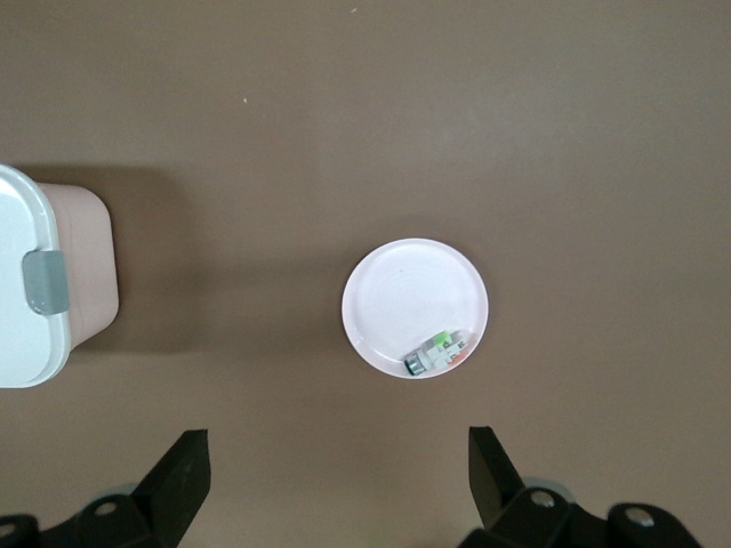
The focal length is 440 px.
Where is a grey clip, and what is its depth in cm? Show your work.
Pixel: (43, 283)
Edge pixels: (41, 250), (49, 315)
Apparent span = sqrt((49 - 41)**2 + (315 - 250)**2) = 65 px
Physical span ~ 6.8 cm
Depth = focal length * physical span / apparent span = 440 * 6.8 / 65 = 46.0 cm
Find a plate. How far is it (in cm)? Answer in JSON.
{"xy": [399, 287], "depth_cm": 57.6}
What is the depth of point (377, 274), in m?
0.57
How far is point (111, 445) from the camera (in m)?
0.66
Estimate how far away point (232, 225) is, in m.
0.58
